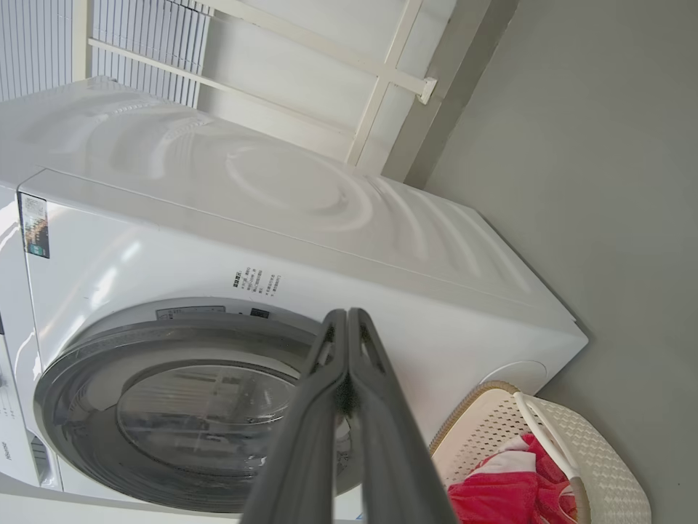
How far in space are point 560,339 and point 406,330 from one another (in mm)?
199

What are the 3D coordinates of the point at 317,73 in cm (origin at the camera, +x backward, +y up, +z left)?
(-99.5, 52.8, 8.9)

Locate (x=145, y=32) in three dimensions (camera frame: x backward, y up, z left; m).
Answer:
(-0.898, 0.603, 0.535)

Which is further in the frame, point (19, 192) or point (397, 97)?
point (397, 97)

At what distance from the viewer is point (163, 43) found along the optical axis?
0.916m

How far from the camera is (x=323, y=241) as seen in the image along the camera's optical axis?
406 mm

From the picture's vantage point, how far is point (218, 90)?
99.8cm

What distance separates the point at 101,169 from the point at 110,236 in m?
0.090

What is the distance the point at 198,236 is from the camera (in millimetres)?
327

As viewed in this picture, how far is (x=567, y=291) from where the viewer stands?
0.526 m

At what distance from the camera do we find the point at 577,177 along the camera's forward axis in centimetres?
55.9

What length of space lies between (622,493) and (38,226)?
1.940 feet

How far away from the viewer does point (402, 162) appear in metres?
1.040

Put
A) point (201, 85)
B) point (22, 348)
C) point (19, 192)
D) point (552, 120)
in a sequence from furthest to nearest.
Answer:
point (201, 85)
point (552, 120)
point (22, 348)
point (19, 192)

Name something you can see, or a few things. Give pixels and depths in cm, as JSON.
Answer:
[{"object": "tiny brand word", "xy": [6, 450], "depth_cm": 46.0}]

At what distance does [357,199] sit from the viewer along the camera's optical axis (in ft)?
1.800

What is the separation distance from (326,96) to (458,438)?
0.921m
